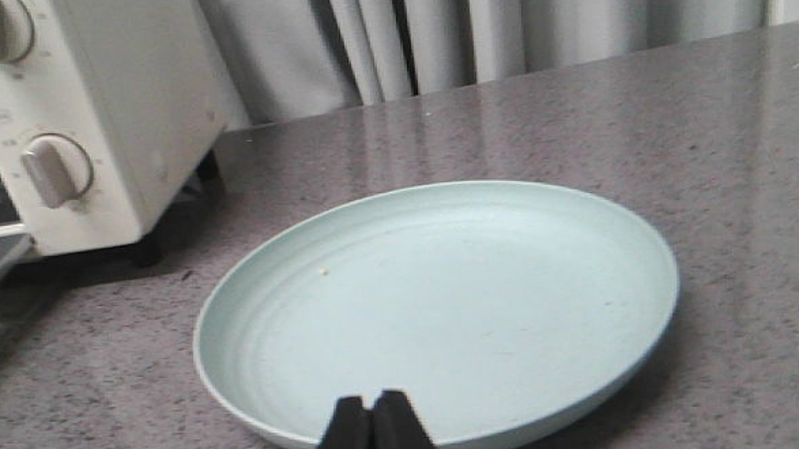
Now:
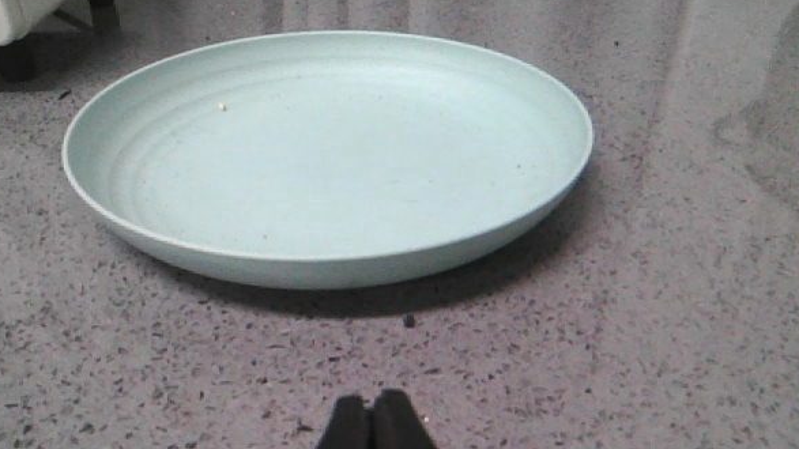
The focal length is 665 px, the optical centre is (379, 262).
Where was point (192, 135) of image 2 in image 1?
[299, 305]
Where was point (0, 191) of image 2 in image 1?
[142, 381]
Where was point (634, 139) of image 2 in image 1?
[724, 256]
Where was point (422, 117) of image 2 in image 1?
[506, 259]
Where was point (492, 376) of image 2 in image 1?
out of view
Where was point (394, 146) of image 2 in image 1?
[482, 294]
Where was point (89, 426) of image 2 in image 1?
out of view
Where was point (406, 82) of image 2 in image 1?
[487, 224]
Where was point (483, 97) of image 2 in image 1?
[563, 232]
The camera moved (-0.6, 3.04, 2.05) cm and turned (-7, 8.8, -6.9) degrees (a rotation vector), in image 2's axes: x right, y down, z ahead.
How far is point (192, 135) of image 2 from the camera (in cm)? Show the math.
Match in image 1: (299, 305)
Lens distortion: small
With the camera's turn undone = (299, 305) rotated by (7, -8.8, 6.9) degrees = (193, 207)
Parallax in y = 207 − 135 = 72 px
Pixels from centre = 207 − 262 = -55 px
Depth = (focal length × move down − pixels from centre × move ahead) / parallax = (665 × 3.04 − (-55) × 2.05) / 72 = (2021.6 − (-112.75)) / 72 = 2134.35 / 72 = 29.6 cm
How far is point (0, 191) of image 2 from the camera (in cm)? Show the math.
Match in image 1: (142, 381)
Lens distortion: small
With the camera's turn undone = (142, 381) rotated by (7, -8.8, 6.9) degrees = (14, 267)
Parallax in y = 267 − 191 = 76 px
Pixels from centre = 267 − 262 = 5 px
Depth = (focal length × move down − pixels from centre × move ahead) / parallax = (665 × 3.04 − 5 × 2.05) / 76 = (2021.6 − 10.25) / 76 = 2011.35 / 76 = 26.5 cm
